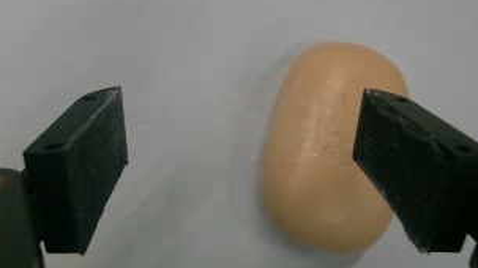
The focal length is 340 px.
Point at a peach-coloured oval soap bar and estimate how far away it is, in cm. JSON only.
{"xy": [327, 207], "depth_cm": 13.0}
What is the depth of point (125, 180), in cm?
15.3
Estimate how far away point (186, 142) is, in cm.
15.9
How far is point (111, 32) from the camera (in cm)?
17.6
